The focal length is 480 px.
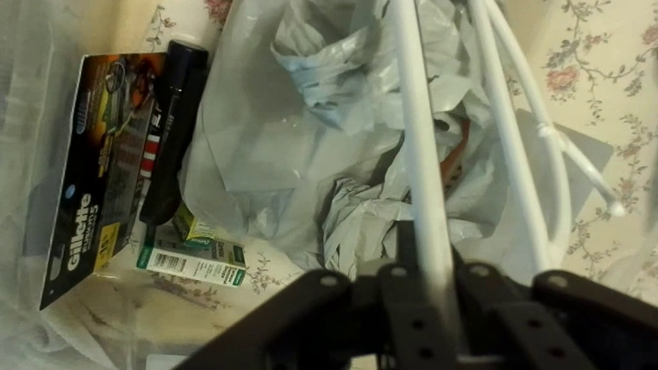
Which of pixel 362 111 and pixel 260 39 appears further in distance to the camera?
pixel 260 39

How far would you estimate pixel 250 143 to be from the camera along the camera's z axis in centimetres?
36.8

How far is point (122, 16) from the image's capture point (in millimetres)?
409

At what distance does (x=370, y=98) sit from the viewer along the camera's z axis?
22.2cm

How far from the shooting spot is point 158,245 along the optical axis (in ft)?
1.507

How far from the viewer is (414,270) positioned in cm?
12.7

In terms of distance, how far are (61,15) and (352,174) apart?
245mm

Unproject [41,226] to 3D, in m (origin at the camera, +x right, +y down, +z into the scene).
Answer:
(-0.248, 0.036, 0.413)

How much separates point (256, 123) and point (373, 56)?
16.2 cm

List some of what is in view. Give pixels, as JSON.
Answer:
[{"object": "white hanger", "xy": [420, 119]}]

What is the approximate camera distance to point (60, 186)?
0.334m

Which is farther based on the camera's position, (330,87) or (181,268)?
(181,268)

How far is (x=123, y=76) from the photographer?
363 millimetres

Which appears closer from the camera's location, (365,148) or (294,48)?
(294,48)

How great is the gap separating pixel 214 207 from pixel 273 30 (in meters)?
0.155

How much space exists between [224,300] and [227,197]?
0.189 m

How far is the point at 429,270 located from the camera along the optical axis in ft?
0.441

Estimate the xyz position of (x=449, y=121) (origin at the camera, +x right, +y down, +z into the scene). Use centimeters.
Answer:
(8.7, -4.6, 34.5)
